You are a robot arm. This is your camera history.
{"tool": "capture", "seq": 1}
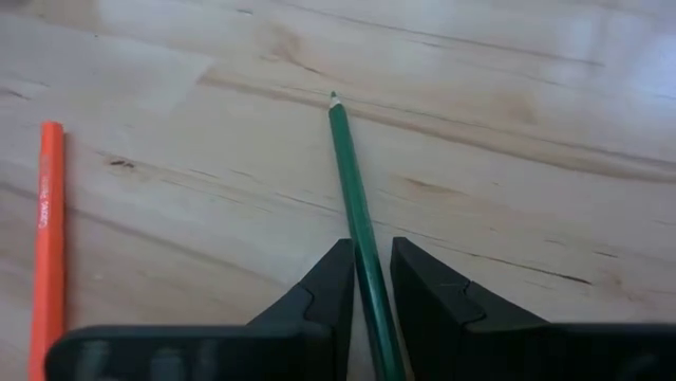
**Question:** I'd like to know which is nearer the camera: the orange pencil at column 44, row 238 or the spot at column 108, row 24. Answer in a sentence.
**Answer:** Checking the orange pencil at column 44, row 238 against the spot at column 108, row 24, the one with less depth is the orange pencil at column 44, row 238.

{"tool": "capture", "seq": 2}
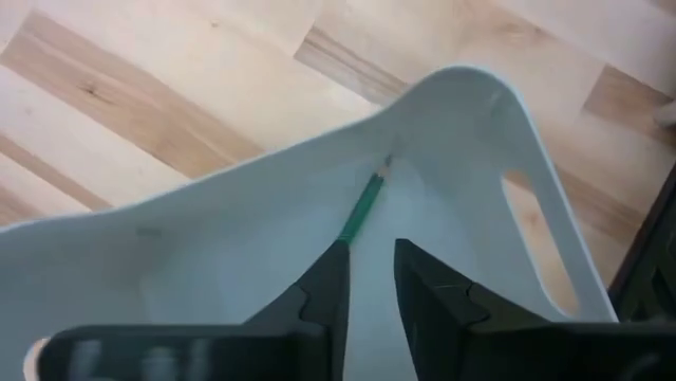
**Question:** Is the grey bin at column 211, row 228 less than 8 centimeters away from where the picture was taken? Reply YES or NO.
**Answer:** NO

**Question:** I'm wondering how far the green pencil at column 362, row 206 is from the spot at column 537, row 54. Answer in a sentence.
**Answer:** From the spot at column 537, row 54 to the green pencil at column 362, row 206 it is 13.1 centimeters.

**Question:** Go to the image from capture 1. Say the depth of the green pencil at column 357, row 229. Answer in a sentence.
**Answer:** From the lens, the green pencil at column 357, row 229 is about 11.1 centimeters away.

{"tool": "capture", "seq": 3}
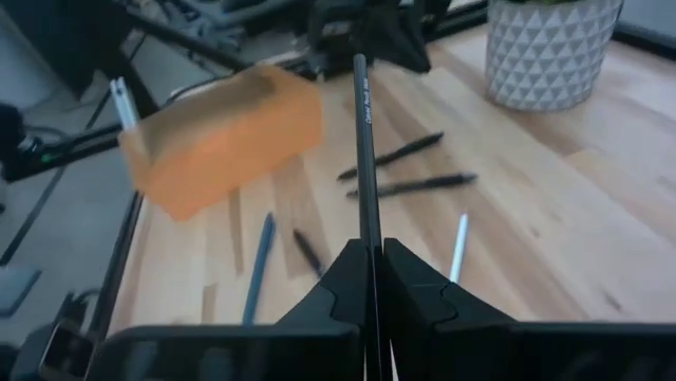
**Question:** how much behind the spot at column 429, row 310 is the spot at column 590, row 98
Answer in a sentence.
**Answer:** Depth-wise, the spot at column 590, row 98 exceeds the spot at column 429, row 310 by 36.1 centimeters.

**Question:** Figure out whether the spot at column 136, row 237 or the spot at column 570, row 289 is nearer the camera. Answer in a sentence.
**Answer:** Of the spot at column 570, row 289 and the spot at column 136, row 237, the shallower in depth is the spot at column 570, row 289.

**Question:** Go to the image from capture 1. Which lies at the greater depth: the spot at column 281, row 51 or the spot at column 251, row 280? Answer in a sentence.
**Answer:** Of the spot at column 281, row 51 and the spot at column 251, row 280, the camera is farther from the spot at column 281, row 51.

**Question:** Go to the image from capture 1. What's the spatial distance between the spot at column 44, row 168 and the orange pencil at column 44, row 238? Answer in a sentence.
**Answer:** A string stretched from the spot at column 44, row 168 to the orange pencil at column 44, row 238 would measure 3.3 centimeters.

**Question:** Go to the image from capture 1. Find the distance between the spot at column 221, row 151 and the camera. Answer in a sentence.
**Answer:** From where the picture was taken, the spot at column 221, row 151 is about 13.8 centimeters away.

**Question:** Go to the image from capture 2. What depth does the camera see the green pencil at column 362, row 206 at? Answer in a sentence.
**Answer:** Seen from the camera, the green pencil at column 362, row 206 lies at a depth of 18.7 centimeters.

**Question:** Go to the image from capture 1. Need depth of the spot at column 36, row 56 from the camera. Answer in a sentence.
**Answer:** From the look of it, the spot at column 36, row 56 is 18.0 centimeters from the camera.

